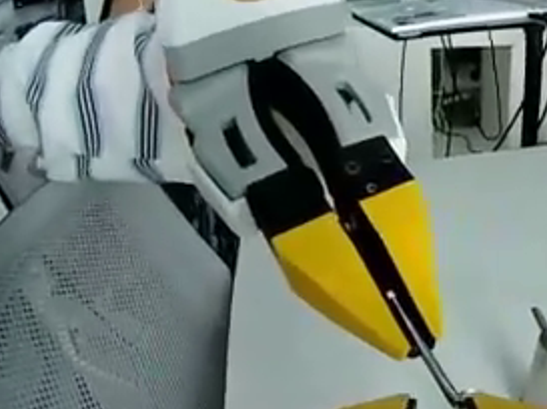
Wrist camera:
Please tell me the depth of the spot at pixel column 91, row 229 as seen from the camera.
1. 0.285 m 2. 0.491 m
1. 0.285 m

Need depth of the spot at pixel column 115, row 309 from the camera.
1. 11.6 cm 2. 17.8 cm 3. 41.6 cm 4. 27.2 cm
4. 27.2 cm

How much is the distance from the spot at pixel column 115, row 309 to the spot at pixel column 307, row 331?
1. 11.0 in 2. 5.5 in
2. 5.5 in

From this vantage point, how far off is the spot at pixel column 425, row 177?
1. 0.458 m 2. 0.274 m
1. 0.458 m

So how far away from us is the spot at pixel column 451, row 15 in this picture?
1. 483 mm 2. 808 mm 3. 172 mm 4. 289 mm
1. 483 mm

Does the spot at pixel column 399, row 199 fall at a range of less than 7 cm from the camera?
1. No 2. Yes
1. No

